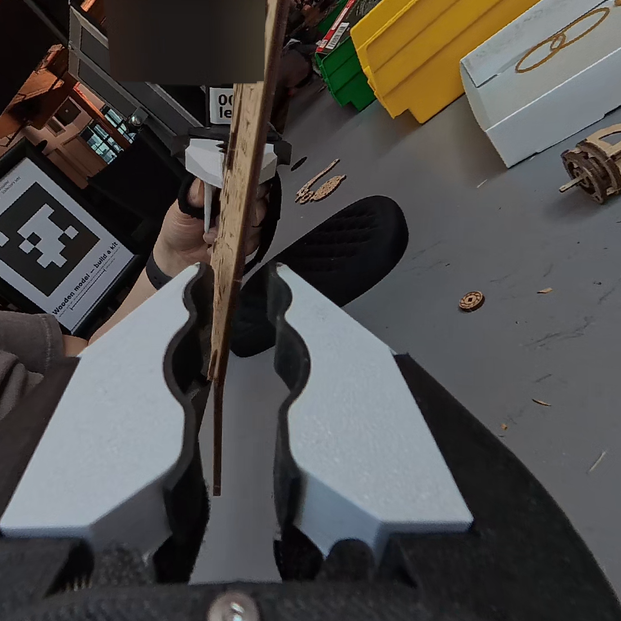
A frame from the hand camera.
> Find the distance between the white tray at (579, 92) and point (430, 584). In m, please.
Approximately 0.324 m.
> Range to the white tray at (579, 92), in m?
Approximately 0.300 m.
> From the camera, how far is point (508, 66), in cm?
Approximately 45.4 cm.
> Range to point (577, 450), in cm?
Approximately 18.1 cm.
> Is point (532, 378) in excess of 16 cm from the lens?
Yes.
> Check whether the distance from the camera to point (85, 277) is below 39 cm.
No.
